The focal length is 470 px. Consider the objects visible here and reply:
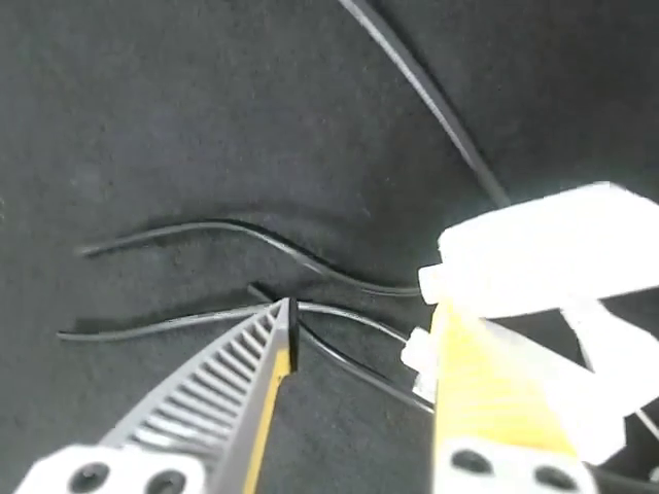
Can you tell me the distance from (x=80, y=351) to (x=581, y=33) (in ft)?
0.66

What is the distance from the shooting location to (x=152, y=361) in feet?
0.56

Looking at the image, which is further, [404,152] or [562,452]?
[404,152]

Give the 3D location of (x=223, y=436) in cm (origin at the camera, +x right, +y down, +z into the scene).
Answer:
(-1.6, 3.4, 8.1)

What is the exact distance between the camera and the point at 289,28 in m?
0.15

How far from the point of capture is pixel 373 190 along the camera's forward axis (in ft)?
0.50

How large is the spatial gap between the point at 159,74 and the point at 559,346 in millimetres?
157

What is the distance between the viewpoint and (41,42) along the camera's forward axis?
17.3cm

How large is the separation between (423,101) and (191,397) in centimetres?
10.9

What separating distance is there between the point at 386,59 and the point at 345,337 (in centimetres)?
9.0

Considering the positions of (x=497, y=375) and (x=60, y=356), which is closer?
(x=497, y=375)

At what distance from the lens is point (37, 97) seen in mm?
175

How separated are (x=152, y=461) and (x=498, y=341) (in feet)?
0.23

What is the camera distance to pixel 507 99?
0.14 m

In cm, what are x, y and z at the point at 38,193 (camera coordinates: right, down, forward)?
(-10.6, -1.8, 17.8)

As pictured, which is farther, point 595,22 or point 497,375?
point 595,22

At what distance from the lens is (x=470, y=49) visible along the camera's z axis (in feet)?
0.47

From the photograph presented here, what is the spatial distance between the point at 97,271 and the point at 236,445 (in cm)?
11.8

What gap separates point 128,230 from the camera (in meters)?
0.17

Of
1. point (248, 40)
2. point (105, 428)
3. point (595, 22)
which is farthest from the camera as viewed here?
point (105, 428)

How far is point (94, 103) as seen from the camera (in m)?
0.17

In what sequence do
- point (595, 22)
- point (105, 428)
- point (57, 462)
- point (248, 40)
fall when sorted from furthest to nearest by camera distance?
point (105, 428) > point (248, 40) > point (595, 22) > point (57, 462)

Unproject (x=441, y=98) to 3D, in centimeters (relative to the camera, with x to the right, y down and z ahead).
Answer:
(3.8, -4.4, 14.5)
